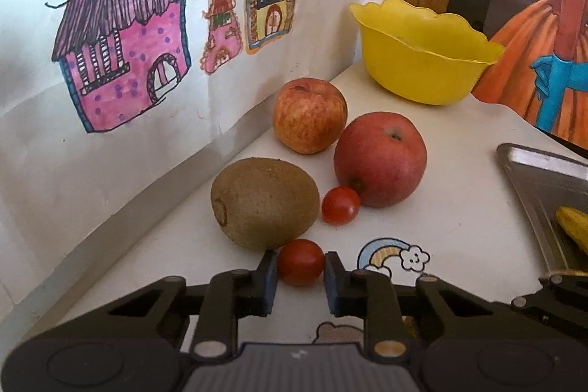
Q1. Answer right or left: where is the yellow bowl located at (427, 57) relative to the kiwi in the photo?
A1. right

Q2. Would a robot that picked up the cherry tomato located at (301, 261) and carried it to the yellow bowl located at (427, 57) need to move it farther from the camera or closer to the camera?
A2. farther

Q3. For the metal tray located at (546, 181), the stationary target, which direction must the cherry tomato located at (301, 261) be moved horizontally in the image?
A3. right

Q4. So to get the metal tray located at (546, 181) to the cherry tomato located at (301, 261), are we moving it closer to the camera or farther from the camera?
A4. closer

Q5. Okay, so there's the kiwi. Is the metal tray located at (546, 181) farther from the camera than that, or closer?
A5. farther

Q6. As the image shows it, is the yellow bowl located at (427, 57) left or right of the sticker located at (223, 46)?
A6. right

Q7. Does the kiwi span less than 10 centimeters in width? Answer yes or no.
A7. Yes.

